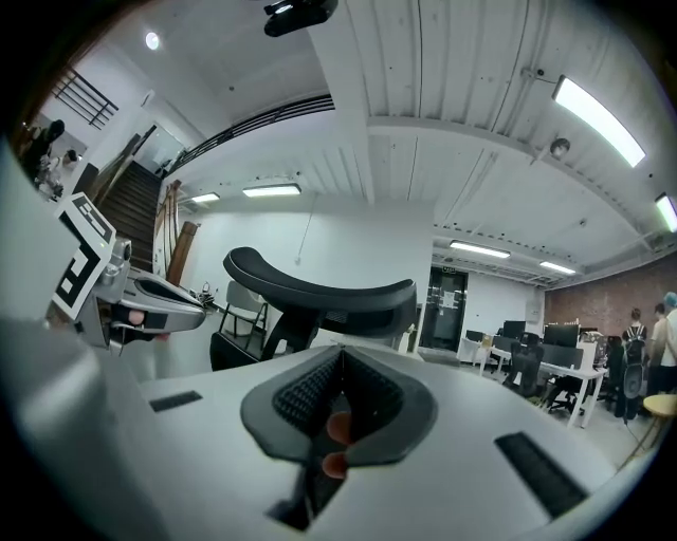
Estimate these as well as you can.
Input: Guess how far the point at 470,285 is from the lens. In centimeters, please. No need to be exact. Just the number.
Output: 393
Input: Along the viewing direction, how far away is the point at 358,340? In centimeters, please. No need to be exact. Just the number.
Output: 188
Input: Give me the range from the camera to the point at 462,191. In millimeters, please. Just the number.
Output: 1818
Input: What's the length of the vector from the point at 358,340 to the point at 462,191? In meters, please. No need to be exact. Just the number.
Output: 2.49
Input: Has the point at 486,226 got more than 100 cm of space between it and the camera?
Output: yes
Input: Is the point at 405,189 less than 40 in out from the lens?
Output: no
